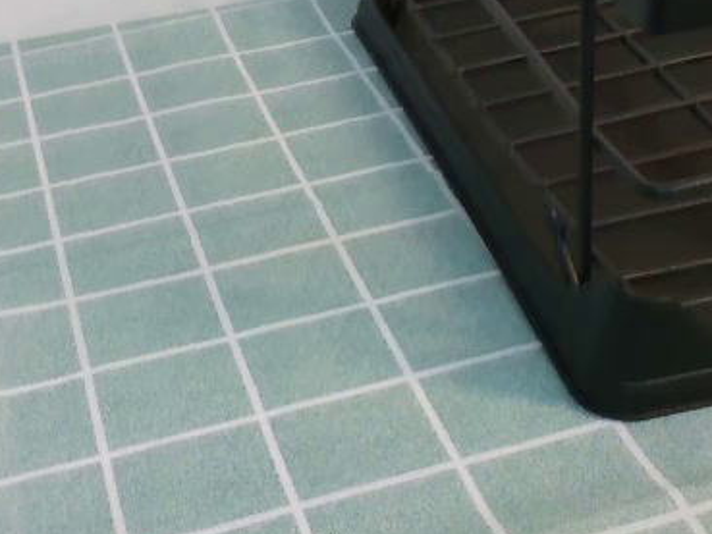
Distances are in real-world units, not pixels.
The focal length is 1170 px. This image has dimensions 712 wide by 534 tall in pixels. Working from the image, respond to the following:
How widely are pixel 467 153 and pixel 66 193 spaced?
158mm

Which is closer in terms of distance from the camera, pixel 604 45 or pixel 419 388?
pixel 419 388

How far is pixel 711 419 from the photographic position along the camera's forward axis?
336 mm

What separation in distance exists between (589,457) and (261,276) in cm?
13.6

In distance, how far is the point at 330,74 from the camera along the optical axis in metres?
0.529

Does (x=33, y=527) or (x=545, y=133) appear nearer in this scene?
(x=33, y=527)

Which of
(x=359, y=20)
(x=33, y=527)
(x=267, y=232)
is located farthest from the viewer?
(x=359, y=20)

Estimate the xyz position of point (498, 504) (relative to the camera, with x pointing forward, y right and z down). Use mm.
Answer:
(313, 39, 64)

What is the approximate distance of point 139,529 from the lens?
312 millimetres

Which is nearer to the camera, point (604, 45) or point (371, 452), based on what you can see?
point (371, 452)

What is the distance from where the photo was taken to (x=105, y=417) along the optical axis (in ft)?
1.150

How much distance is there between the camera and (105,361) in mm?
372

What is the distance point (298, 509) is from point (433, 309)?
9.6cm

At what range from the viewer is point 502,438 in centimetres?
33.4

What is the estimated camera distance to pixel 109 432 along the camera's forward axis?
0.345m

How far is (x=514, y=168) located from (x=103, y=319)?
14.6 centimetres

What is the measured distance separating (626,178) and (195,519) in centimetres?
14.7

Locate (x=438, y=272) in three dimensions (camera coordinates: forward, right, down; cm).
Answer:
(40.2, 2.8, 0.2)

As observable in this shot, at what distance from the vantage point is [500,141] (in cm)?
40.1

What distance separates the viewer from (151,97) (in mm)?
523

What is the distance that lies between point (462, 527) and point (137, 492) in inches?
3.58

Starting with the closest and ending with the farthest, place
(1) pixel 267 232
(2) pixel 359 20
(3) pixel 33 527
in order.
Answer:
(3) pixel 33 527 → (1) pixel 267 232 → (2) pixel 359 20

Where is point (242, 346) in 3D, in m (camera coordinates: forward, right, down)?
(0.375, -0.037, 0.025)
